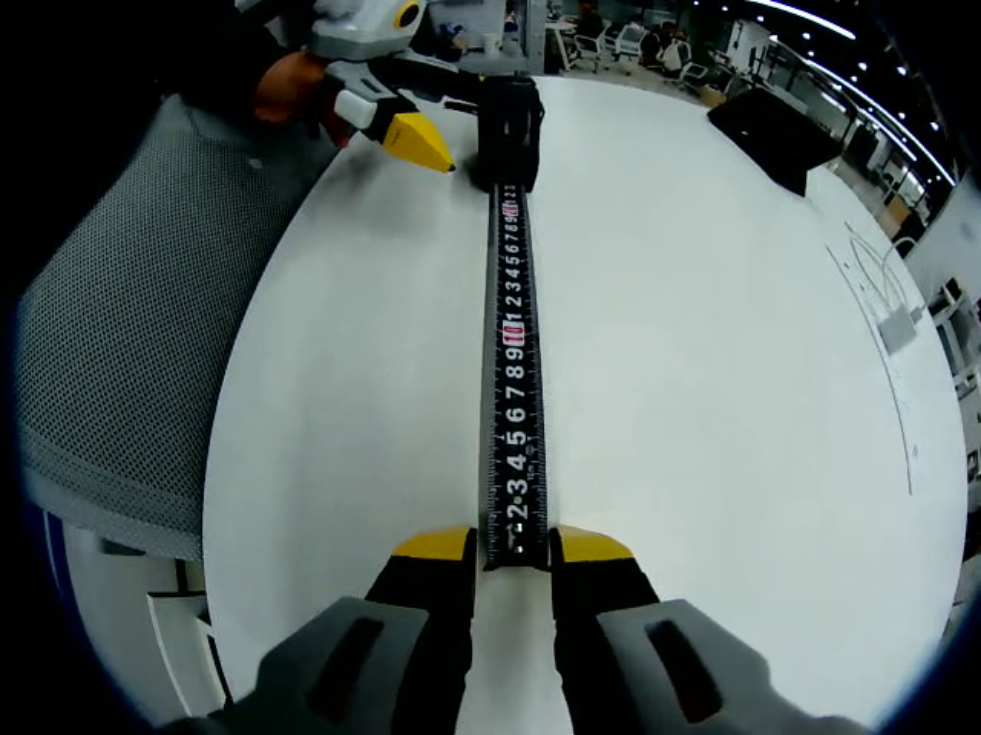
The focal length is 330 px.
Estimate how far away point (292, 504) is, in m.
0.129
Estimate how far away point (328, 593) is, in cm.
11.1
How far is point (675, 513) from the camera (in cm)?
12.5
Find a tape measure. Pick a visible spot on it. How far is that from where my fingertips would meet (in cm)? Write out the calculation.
Where the fingertips would meet: at (513, 525), depth ~ 12.5 cm
Tape measure: at (515, 509), depth ~ 11.8 cm
Forward = object depth - fingertip depth = 11.8 - 12.5 = -0.7 cm
Right of the fingertips ~ 0.1 cm
Down from the fingertips ~ -1.1 cm
Straight-line distance = sqrt(forward**2 + right**2 + down**2) = sqrt((-0.7)**2 + 0.1**2 + (-1.1)**2) = 1.3 cm
